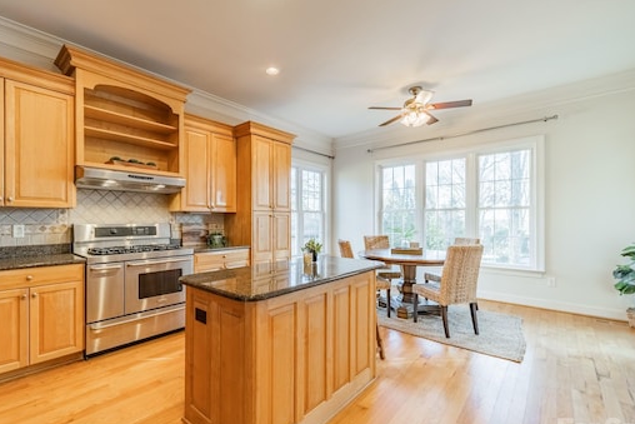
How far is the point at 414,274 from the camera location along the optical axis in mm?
4324

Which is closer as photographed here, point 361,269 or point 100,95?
point 361,269

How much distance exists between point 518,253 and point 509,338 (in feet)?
6.11

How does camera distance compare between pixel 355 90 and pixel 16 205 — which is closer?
pixel 16 205

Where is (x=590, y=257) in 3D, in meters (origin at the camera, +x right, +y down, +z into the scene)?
(3.43, 0.59, 4.31)

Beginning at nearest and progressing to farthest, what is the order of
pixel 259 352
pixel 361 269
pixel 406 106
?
pixel 259 352
pixel 361 269
pixel 406 106

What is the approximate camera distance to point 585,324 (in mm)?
3918

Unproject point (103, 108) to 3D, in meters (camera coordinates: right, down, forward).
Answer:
(-2.27, -1.09, 3.09)

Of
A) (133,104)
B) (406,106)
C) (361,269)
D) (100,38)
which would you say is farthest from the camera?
(406,106)

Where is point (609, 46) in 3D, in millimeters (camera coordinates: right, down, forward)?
(2905, -1650, 3529)

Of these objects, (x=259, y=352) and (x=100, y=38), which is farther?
(x=100, y=38)

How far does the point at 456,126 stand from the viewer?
5235mm

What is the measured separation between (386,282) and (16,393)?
3.53m

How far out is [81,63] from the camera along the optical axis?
8.66 feet

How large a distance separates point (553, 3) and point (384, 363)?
3208mm

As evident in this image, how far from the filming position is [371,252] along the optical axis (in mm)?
4260

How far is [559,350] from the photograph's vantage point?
312 centimetres

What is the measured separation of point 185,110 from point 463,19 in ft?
10.4

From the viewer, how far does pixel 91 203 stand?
118 inches

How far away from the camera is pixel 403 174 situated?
19.3 feet

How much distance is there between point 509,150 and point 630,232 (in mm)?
1668

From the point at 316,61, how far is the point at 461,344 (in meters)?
3.28

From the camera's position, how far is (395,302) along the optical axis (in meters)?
4.59
